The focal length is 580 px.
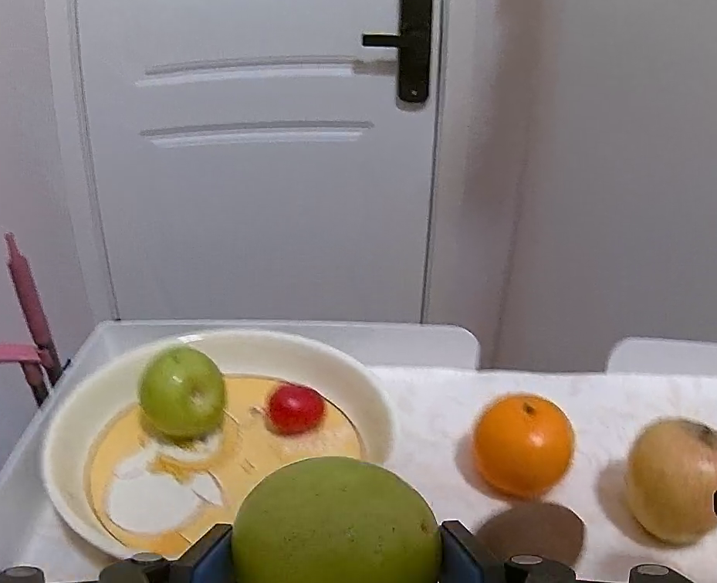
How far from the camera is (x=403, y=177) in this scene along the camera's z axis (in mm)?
1241

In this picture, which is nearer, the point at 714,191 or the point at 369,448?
the point at 369,448

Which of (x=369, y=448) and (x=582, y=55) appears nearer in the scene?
(x=369, y=448)

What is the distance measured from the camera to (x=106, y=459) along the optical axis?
306mm

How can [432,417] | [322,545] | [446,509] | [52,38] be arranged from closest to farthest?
[322,545] < [446,509] < [432,417] < [52,38]

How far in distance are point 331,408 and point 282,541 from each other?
243mm

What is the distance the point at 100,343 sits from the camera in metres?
0.38

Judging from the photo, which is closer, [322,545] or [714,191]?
[322,545]

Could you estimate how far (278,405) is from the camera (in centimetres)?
33.0

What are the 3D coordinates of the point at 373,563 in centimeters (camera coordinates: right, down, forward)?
(0.4, 5.8, 11.4)

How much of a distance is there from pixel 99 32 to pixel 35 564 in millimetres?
1164

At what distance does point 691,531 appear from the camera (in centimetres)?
25.0

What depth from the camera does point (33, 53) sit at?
1.00 meters

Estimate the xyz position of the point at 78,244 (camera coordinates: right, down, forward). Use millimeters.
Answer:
(-665, -136, 1269)

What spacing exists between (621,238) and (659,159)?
14.7 cm

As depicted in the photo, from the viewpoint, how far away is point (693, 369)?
0.41 metres

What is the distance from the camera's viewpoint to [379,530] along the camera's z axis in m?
0.12

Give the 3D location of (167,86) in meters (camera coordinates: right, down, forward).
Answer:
(-0.398, -0.454, 1.139)

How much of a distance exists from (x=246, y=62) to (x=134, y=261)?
1.770ft

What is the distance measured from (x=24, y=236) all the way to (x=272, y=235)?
546 mm

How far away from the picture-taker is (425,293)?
1.36 m

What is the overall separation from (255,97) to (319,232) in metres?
0.34

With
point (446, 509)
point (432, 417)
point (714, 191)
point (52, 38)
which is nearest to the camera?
point (446, 509)
